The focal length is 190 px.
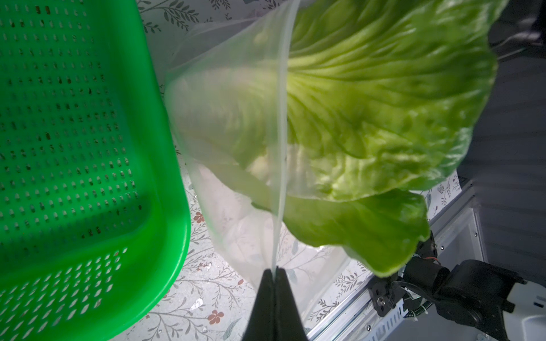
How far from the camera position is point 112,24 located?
12.8 cm

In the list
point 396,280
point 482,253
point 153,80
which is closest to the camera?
point 153,80

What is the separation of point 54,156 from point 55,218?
55 millimetres

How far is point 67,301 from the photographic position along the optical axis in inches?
5.67

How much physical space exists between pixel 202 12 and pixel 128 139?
0.17m

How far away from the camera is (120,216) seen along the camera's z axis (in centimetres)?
20.3

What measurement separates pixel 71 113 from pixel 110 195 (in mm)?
83

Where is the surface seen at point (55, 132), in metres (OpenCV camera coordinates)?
(-0.208, -0.034, 0.183)

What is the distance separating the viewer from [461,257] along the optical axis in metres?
0.48

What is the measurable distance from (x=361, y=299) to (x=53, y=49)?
52.0 cm

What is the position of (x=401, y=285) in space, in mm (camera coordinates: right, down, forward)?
(251, 210, 375)

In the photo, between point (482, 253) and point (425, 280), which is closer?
point (425, 280)

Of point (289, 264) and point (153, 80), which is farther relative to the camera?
point (289, 264)

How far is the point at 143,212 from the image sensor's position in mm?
211

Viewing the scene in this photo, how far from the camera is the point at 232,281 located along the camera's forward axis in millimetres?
255

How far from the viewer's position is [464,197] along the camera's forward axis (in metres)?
0.48

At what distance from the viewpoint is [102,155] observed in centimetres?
19.7

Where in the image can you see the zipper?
[282,133]
